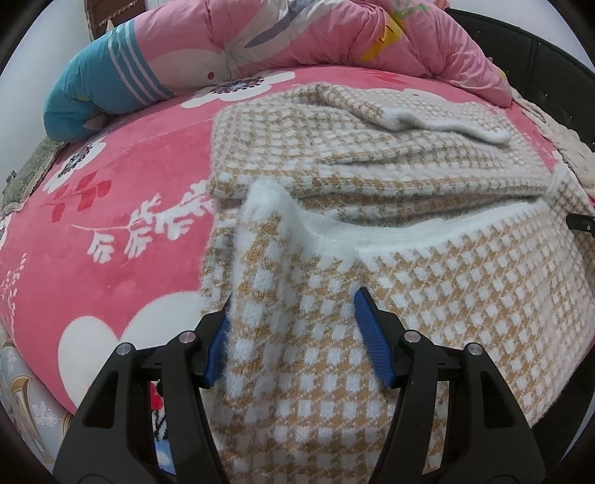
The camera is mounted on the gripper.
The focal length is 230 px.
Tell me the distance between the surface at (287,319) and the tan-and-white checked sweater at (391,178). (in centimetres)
~10.7cm
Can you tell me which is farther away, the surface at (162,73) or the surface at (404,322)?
the surface at (162,73)
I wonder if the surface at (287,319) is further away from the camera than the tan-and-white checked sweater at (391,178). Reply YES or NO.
NO
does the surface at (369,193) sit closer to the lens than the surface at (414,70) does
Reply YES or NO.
YES
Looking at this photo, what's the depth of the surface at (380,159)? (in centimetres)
~15.6cm
